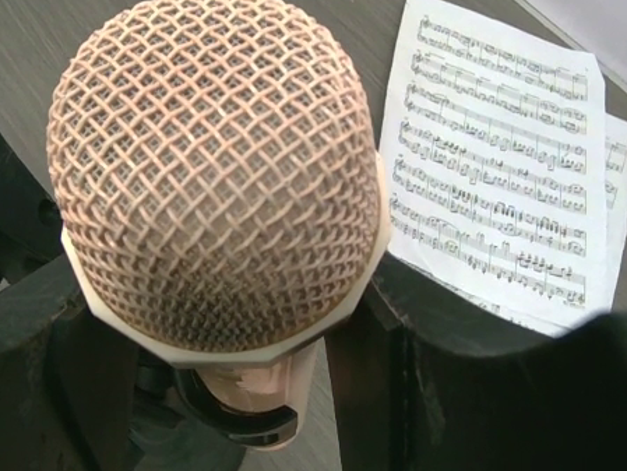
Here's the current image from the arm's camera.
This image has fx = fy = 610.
**Would the beige-pink microphone survive a crop that discards the left half of the image?**
no

**Compared with the right side of the image, does the left side show more or less of the beige-pink microphone?**
more

